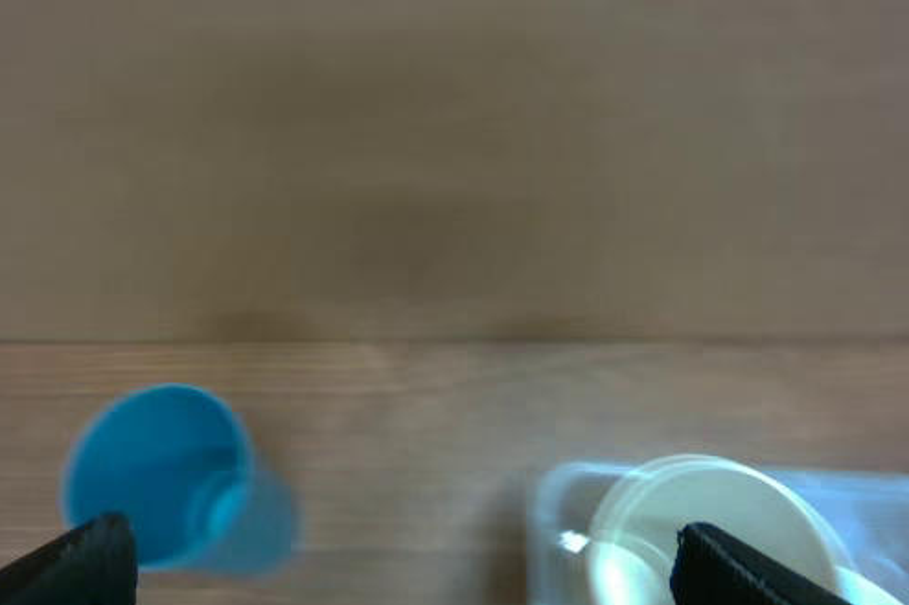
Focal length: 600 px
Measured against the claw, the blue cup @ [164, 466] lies left.
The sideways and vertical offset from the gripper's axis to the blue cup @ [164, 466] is 14.8 centimetres left and 15.8 centimetres down.
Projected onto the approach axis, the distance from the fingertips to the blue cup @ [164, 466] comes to 21.7 centimetres.
